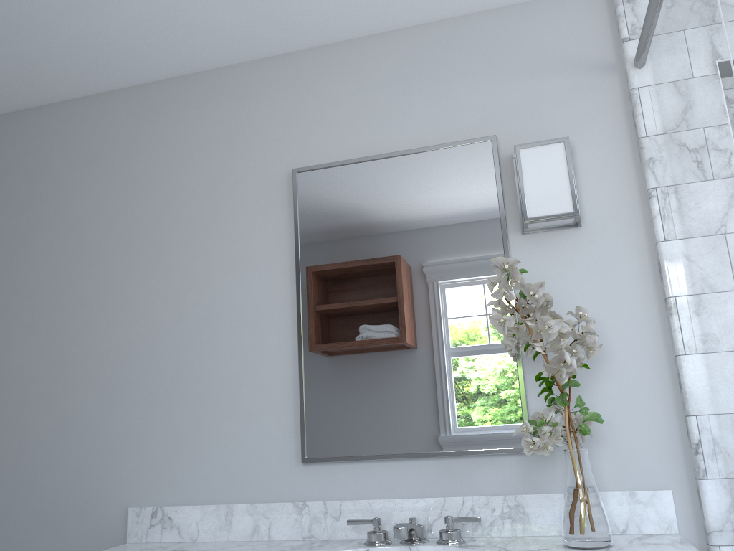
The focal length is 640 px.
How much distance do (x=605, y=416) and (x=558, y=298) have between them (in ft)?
1.18

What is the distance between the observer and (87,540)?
2.12 m

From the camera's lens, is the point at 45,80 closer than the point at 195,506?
No

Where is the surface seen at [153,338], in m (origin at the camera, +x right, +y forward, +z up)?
(-0.75, 2.22, -0.22)

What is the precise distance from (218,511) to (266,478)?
18cm

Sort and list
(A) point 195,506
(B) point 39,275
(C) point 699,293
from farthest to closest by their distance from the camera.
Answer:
(C) point 699,293 > (B) point 39,275 > (A) point 195,506

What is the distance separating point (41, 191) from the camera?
2495mm

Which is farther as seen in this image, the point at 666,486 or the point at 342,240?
the point at 342,240

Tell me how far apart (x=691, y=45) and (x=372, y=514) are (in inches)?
144

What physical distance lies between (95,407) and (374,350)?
40.5 inches

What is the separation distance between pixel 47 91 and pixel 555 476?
2311 mm

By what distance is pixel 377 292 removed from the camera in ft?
6.62

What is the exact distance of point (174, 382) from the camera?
7.10ft

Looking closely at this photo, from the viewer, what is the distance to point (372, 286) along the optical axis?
202cm

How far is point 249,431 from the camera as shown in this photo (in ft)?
6.74

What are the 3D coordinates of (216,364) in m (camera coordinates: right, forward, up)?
(-0.51, 2.14, -0.30)

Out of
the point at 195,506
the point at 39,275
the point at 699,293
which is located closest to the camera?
the point at 195,506

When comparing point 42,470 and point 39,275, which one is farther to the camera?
point 39,275

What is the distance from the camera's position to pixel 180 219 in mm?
2297

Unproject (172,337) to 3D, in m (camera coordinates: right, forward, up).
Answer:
(-0.67, 2.20, -0.21)

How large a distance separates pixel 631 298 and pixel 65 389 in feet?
6.31

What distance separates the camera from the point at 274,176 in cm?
224

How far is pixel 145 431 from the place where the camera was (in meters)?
2.15
